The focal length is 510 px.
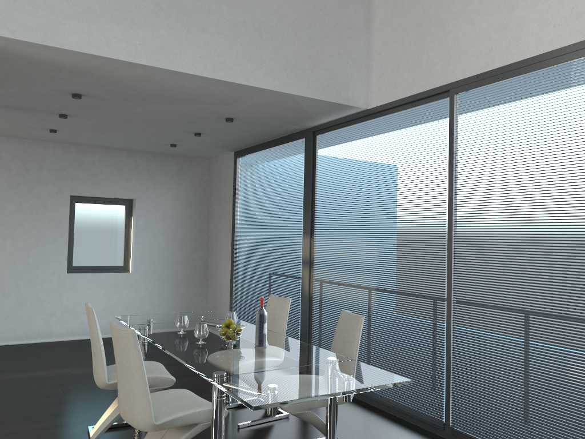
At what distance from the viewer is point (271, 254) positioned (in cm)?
628

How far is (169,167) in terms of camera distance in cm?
774

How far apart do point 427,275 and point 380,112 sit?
156 centimetres

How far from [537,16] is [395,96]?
4.43 feet

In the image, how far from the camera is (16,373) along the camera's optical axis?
5246mm

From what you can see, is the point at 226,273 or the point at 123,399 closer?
the point at 123,399

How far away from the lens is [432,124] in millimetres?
4086

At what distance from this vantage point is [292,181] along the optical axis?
5.91m

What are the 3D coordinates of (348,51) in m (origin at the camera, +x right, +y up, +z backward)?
(0.51, 1.54, -4.64)

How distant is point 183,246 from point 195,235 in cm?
24

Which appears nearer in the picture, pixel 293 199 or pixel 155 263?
pixel 293 199

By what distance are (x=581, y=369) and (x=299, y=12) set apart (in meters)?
3.43

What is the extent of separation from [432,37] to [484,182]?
132cm

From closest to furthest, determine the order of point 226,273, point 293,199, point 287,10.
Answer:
point 287,10 < point 293,199 < point 226,273

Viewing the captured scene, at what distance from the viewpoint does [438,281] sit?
393 centimetres

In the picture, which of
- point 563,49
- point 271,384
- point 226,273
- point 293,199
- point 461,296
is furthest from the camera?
point 226,273

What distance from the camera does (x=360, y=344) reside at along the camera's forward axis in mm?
4701

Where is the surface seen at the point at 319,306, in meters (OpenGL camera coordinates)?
(0.29, -0.91, -5.35)

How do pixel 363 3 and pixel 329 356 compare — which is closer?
pixel 329 356

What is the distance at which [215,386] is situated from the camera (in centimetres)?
271

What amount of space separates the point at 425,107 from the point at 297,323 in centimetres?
276

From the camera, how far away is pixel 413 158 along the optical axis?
4257 mm

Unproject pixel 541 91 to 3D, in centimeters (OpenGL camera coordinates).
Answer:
(161, 83, -326)
